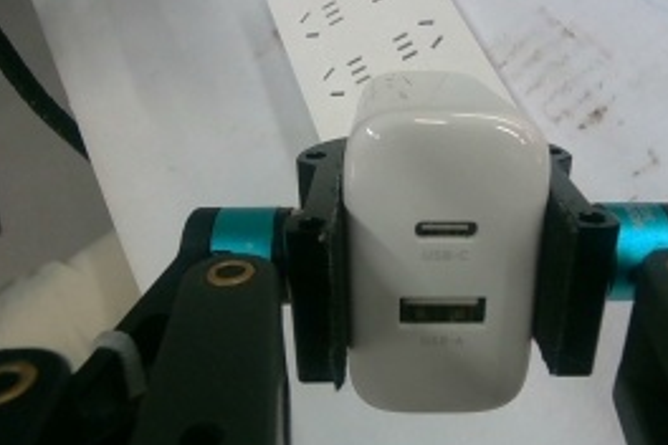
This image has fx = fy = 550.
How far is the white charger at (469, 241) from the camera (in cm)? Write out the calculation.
Physical size ≈ 3.1 cm
Edge pixels: (350, 241), (537, 241)
Size in pixels = 537 − 350 = 187 px
Distance = focal length × physical size ÷ size in pixels = 550 × 3.1 ÷ 187 = 9.1 cm
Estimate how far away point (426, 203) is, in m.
0.088
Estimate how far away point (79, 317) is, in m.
0.431
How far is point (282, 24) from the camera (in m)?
0.296
